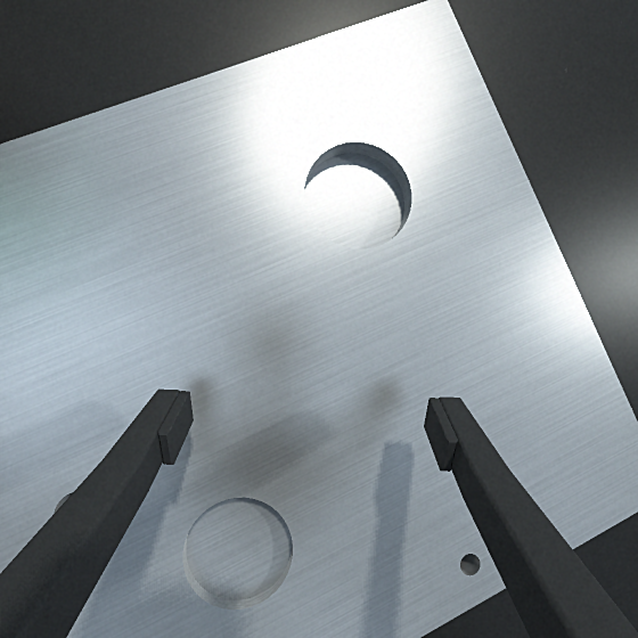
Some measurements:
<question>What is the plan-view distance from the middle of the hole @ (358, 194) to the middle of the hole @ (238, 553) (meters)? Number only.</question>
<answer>0.111</answer>
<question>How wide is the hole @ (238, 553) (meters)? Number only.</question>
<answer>0.031</answer>
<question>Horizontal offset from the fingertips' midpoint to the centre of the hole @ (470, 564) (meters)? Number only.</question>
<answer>0.071</answer>
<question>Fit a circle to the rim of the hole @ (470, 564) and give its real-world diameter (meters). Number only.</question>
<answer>0.006</answer>
